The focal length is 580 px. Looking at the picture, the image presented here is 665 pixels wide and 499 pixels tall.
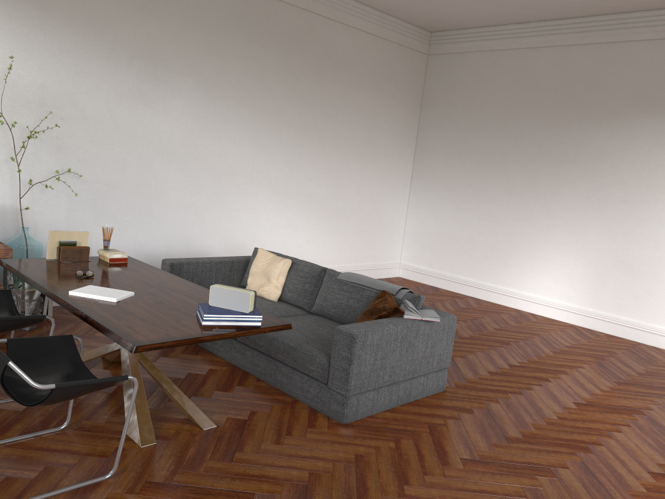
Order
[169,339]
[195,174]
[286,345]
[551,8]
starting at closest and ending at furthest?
[169,339] < [286,345] < [195,174] < [551,8]

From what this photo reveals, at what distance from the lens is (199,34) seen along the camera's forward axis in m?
6.45

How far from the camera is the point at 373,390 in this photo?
4112 mm

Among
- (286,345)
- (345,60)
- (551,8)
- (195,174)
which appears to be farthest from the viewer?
(345,60)

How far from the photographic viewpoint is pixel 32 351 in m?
3.20

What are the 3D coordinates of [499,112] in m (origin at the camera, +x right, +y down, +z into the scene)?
(2.44, -2.19, 8.42)

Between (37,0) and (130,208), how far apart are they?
2.13 m

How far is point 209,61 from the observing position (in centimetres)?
660

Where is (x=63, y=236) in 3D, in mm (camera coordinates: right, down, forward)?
(-2110, -203, 4524)

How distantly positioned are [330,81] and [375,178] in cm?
172

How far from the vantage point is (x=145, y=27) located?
236 inches

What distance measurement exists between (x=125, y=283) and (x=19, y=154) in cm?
235

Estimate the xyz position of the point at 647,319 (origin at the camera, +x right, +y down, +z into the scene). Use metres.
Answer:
(3.89, 0.71, 7.10)

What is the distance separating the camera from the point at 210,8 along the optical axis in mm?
6477

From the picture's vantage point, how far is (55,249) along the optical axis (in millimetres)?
4512

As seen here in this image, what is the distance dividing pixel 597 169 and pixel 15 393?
7.05 metres

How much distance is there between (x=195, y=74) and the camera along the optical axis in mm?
6507

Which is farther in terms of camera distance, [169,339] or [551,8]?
[551,8]

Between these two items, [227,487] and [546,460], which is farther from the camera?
[546,460]

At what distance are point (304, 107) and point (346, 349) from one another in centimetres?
468

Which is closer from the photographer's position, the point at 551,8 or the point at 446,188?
the point at 551,8

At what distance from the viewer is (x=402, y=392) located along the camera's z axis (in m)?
4.35

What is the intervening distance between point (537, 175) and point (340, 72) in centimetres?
310
